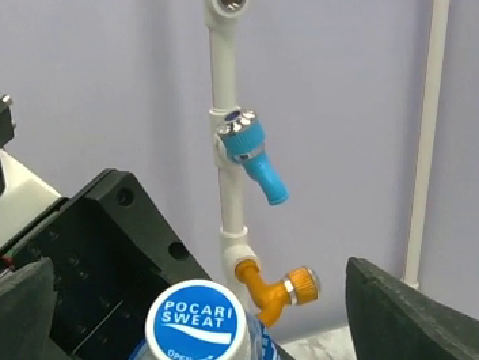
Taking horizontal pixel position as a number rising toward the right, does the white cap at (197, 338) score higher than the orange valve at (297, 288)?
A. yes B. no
B
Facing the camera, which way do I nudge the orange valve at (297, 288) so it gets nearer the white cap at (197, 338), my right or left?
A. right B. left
A
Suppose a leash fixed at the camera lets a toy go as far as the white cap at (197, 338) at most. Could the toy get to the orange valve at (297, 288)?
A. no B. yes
A
